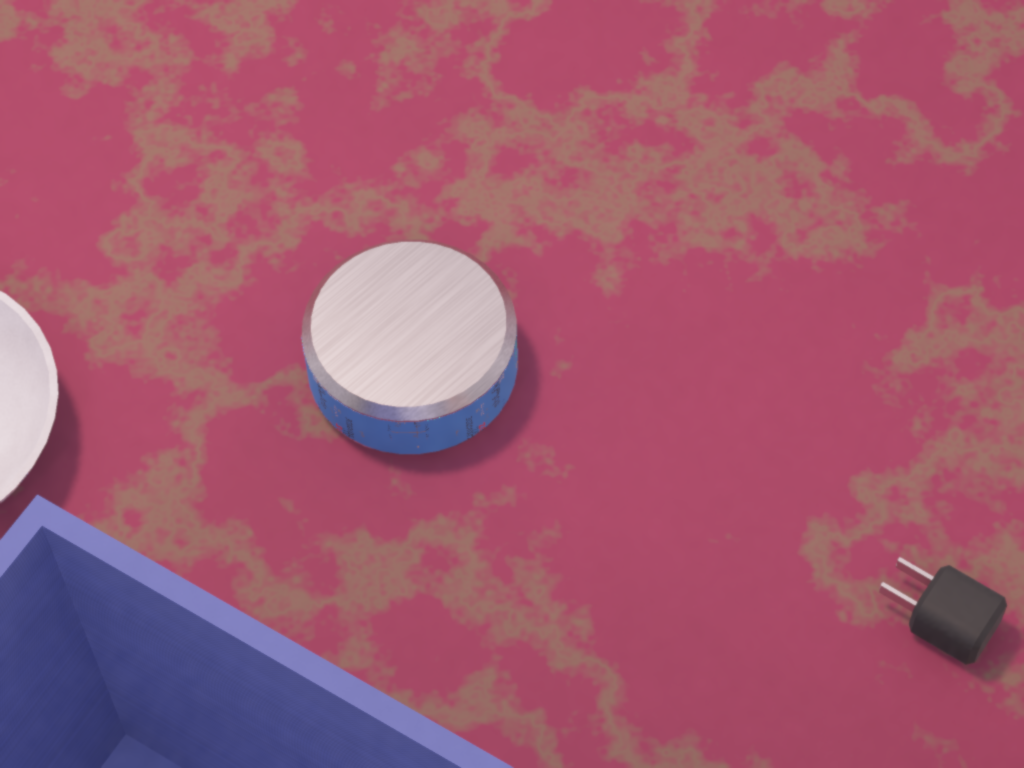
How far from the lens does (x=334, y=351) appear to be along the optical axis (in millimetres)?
908

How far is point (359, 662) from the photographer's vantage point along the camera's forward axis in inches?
34.58

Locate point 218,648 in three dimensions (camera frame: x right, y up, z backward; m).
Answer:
(-0.090, -0.081, -0.716)

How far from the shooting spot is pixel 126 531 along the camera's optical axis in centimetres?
90.8

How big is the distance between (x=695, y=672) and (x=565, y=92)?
27.9cm

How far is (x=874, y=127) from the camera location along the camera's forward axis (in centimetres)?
100.5

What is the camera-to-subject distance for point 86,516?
91.2 cm

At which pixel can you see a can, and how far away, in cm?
(410, 346), 90.9 cm

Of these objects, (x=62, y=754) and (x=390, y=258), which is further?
(x=390, y=258)

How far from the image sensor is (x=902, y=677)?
2.862 ft

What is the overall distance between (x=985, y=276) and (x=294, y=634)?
0.322 metres

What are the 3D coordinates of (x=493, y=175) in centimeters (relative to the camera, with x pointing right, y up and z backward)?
(-0.8, 8.9, -99.4)

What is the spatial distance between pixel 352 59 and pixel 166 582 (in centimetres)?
38.1

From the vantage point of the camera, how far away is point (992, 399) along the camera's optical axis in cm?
93.4

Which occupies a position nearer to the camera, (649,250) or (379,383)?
(379,383)

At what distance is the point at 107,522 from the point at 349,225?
16.7 centimetres

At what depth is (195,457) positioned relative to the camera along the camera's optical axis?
92.5cm

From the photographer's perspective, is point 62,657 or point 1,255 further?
point 1,255
